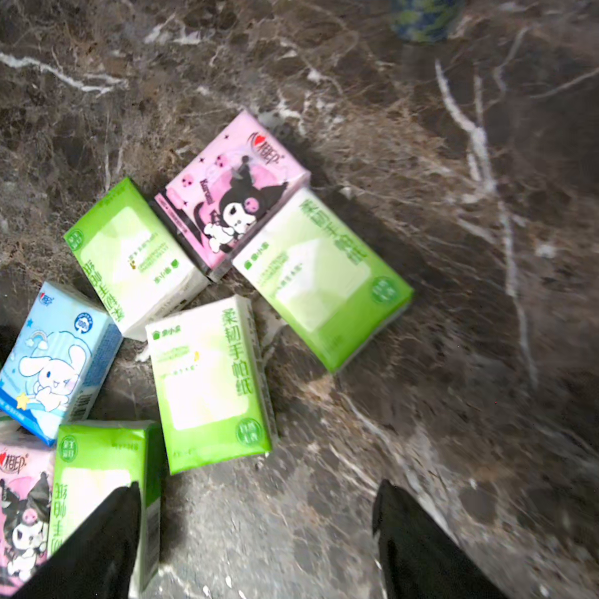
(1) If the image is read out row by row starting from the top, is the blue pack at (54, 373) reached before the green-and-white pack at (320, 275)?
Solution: no
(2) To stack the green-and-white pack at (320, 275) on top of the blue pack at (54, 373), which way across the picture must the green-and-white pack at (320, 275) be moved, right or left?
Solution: left
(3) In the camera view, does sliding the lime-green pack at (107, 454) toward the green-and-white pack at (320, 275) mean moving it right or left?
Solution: right
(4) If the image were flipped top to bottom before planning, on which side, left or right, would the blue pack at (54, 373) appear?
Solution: left
